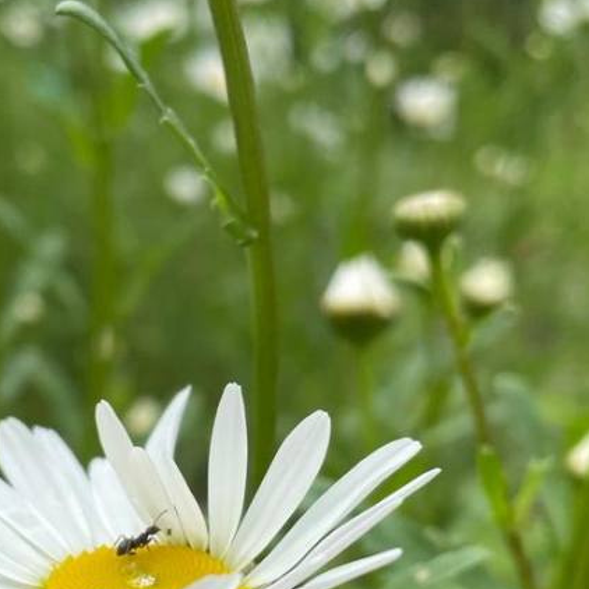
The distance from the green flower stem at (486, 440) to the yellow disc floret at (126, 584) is 6.1 cm.
